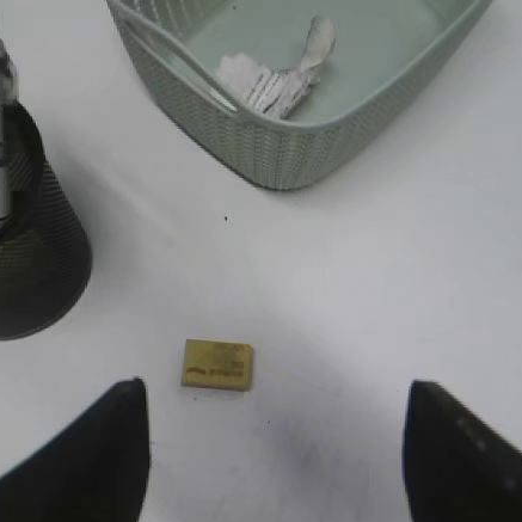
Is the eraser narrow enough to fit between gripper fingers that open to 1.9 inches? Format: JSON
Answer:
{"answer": true}
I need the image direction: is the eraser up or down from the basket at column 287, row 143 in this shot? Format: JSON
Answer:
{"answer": "down"}
